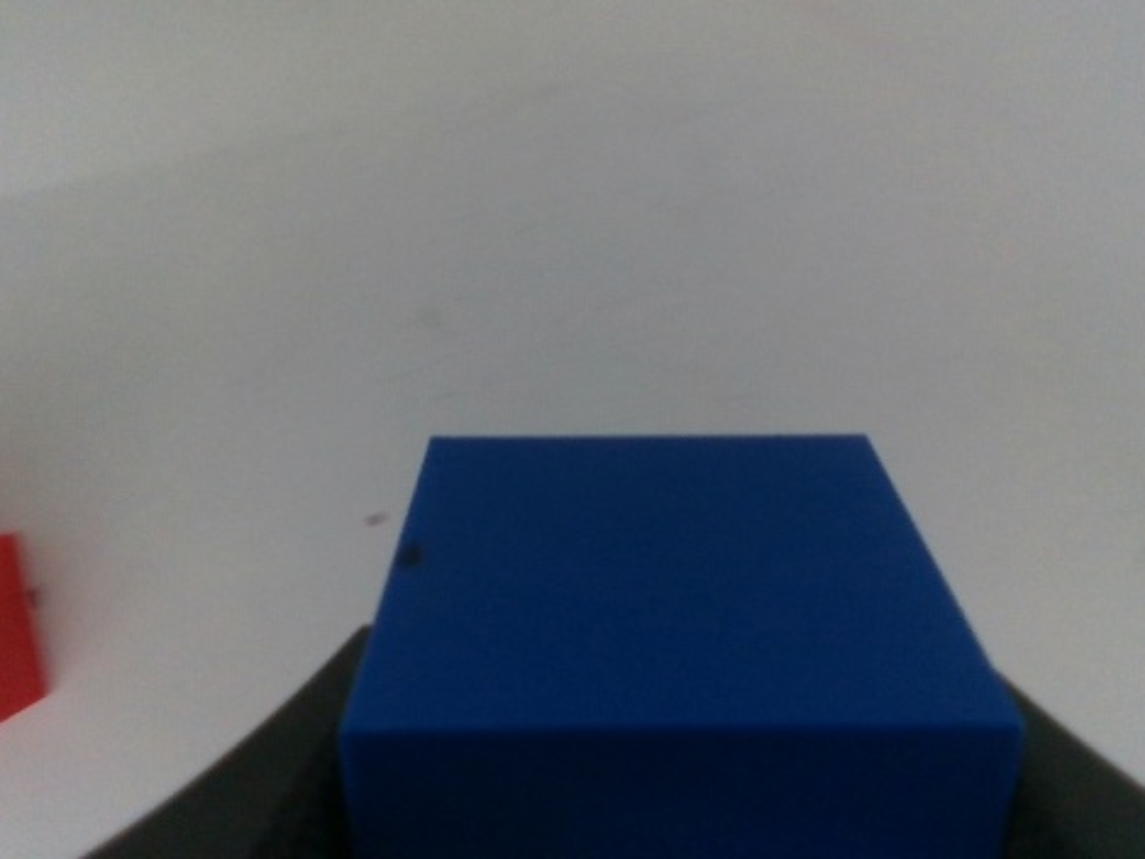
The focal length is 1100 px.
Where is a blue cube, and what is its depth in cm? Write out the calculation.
Position in the image: (667, 621)
Edges: (367, 647), (980, 647)
Apparent size = 980 - 367 = 613 px
Real size ≈ 5.8 cm
Distance = focal length × real size / apparent size = 1100 × 5.8 / 613 = 10.4 cm
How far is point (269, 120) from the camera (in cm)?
29.0
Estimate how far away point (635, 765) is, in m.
0.093
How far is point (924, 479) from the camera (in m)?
0.289
